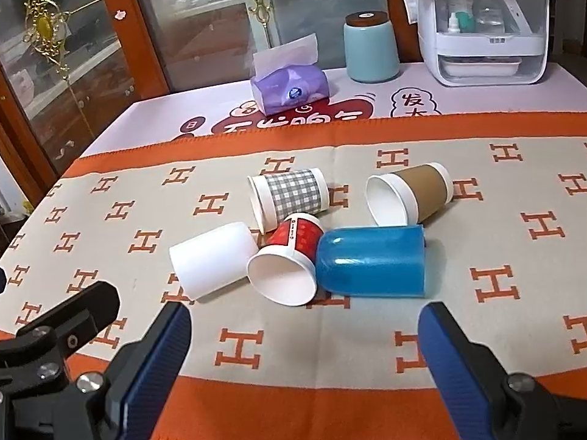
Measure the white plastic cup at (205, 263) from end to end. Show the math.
True span ≈ 9.1 cm
Opposite edges: (177, 276), (256, 242)
Span in pixels = sqrt((256 - 177)^2 + (276 - 242)^2) = 86 px
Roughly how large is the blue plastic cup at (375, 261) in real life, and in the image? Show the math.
True span ≈ 10.0 cm
Opposite edges: (316, 261), (424, 261)
Span in pixels = 424 - 316 = 108 px
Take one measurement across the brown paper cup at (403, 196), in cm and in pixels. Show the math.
True span ≈ 10.0 cm
Opposite edges: (368, 205), (452, 186)
Span in pixels = sqrt((452 - 368)^2 + (205 - 186)^2) = 86 px
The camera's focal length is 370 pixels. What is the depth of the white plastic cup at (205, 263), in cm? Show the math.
Depth = focal length * true span / span in pixels = 370 * 9.1 / 86 = 39.2 cm
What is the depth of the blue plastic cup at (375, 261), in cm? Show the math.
Depth = focal length * true span / span in pixels = 370 * 10.0 / 108 = 34.3 cm
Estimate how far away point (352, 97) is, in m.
0.692
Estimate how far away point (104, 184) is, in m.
0.632
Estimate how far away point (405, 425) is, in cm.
25.6
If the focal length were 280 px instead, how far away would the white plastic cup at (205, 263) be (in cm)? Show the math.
Depth = focal length * true span / span in pixels = 280 * 9.1 / 86 = 29.6 cm
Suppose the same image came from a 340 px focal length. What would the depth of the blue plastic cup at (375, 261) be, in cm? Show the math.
Depth = focal length * true span / span in pixels = 340 * 10.0 / 108 = 31.5 cm
